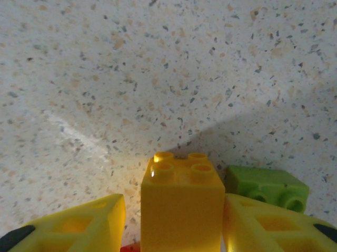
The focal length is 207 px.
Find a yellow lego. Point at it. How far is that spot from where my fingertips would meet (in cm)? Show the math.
Where the fingertips would meet: at (172, 204), depth: about 9.3 cm
Yellow lego: at (182, 202), depth: about 7.8 cm
Ahead = object depth - fingertip depth = 7.8 - 9.3 = -1.5 cm
Right of the fingertips: about 0.4 cm
Down from the fingertips: about -0.6 cm
Distance = sqrt(ahead^2 + right^2 + down^2) = sqrt((-1.5)^2 + 0.4^2 + (-0.6)^2) = 1.7 cm
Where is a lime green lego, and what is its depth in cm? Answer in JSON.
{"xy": [266, 187], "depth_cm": 8.9}
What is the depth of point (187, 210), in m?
0.079
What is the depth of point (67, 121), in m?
0.104
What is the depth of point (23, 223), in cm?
11.5
